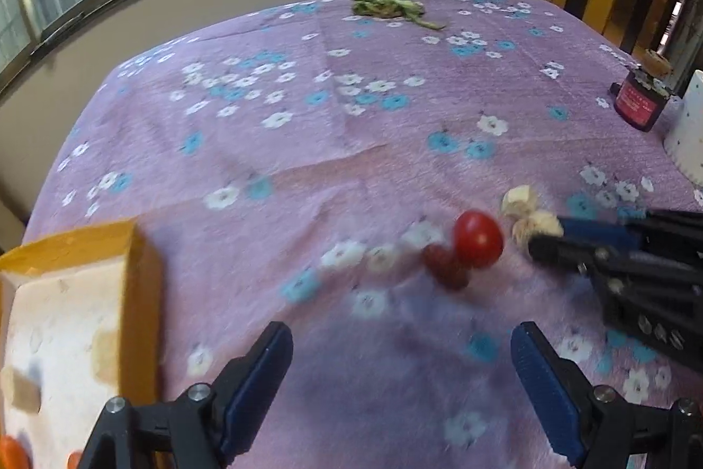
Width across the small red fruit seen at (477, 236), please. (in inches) 1 inch
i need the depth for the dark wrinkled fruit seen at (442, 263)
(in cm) 17 centimetres
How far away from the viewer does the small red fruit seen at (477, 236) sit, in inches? 7 inches
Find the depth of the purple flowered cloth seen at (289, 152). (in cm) 23 centimetres
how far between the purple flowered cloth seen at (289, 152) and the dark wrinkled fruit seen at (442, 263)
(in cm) 14 centimetres
